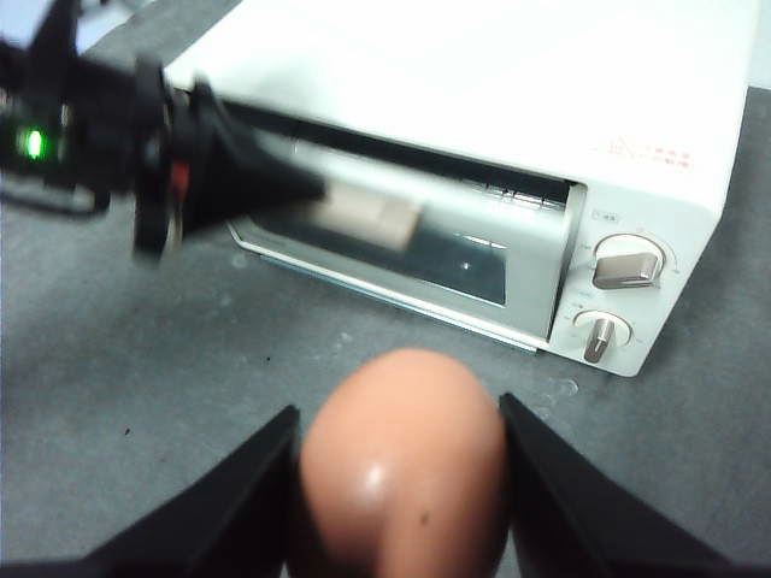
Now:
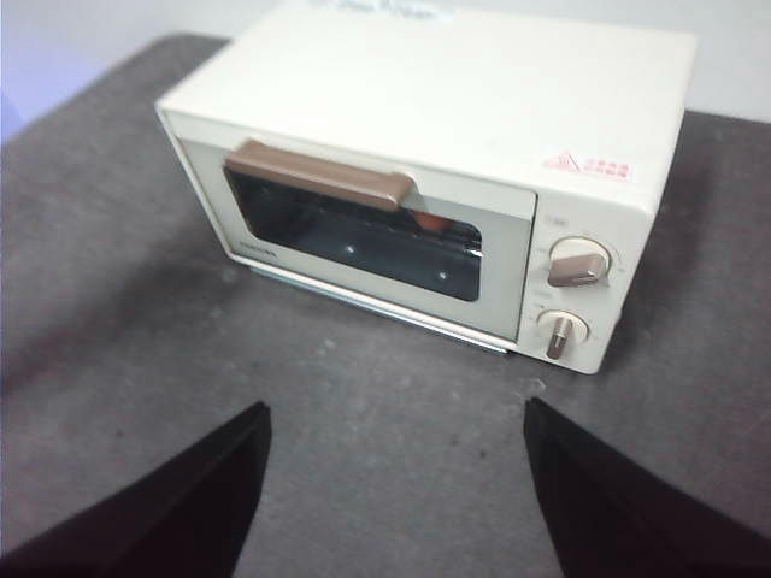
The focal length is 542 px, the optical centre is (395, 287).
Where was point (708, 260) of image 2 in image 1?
[752, 251]
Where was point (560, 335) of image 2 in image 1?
[601, 339]
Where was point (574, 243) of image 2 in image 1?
[624, 241]
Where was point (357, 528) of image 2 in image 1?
hidden
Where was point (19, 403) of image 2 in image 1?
[22, 396]
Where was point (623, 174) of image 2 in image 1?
[684, 163]
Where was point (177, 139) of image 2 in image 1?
hidden
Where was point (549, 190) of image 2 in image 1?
[601, 183]
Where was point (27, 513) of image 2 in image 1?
[31, 514]
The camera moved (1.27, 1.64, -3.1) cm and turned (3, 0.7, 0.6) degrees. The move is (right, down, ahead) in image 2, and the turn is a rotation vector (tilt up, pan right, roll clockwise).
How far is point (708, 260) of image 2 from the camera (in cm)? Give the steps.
In image 1: (752, 251)
Lens distortion: small
Corrected for the turn = (752, 251) rotated by (-3, -0.7, -0.6) degrees = (742, 276)
Disparity in x = 742 - 708 = 34 px
Pixels from centre = 742 - 395 = 347 px
Depth = (focal length * move right - pixels from centre * move ahead) / disparity = (542 * 1.27 - 347 * (-3.1)) / 34 = (688.34 - (-1075.7)) / 34 = 1764.04 / 34 = 51.9 cm
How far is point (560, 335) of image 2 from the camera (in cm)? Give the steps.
In image 1: (601, 339)
Lens distortion: small
Corrected for the turn = (601, 339) rotated by (-3, -0.7, -0.6) degrees = (595, 365)
Disparity in x = 595 - 560 = 35 px
Pixels from centre = 595 - 395 = 200 px
Depth = (focal length * move right - pixels from centre * move ahead) / disparity = (542 * 1.27 - 200 * (-3.1)) / 35 = (688.34 - (-620)) / 35 = 1308.34 / 35 = 37.4 cm
